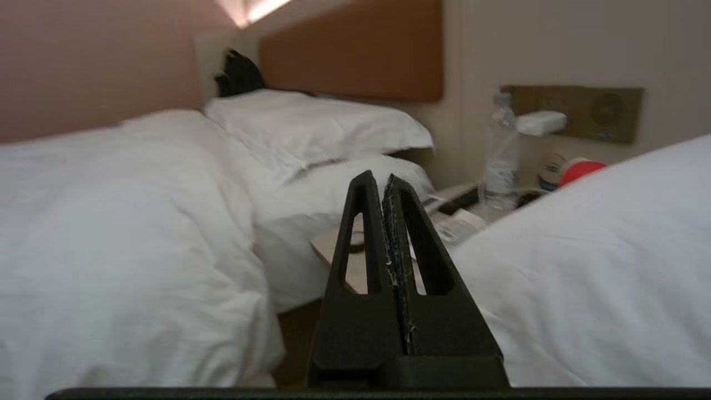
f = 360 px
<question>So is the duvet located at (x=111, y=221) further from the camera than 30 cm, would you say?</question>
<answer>Yes</answer>
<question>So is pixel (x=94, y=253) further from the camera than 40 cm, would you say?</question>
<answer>Yes</answer>
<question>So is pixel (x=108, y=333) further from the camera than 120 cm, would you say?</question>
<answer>No</answer>
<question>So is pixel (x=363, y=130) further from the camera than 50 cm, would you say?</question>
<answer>Yes</answer>
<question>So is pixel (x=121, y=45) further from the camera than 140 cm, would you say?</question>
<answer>Yes</answer>
